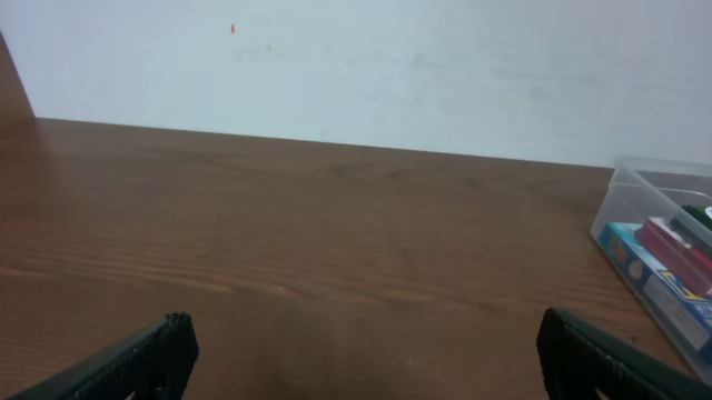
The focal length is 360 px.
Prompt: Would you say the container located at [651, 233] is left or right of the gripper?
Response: right

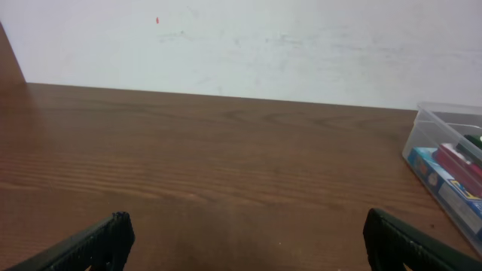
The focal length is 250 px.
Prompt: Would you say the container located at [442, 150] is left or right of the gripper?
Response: right

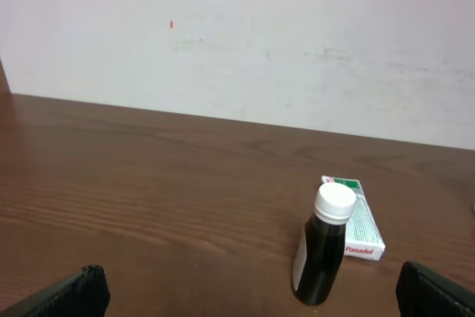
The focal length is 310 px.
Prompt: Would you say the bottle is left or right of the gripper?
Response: right

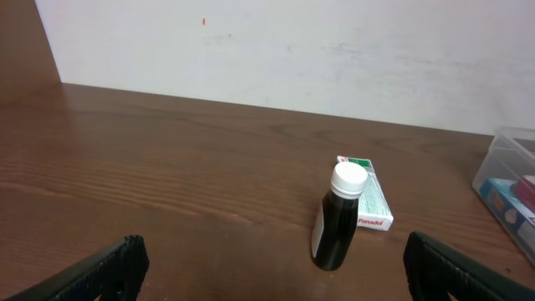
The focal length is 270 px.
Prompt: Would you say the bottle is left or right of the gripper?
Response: right

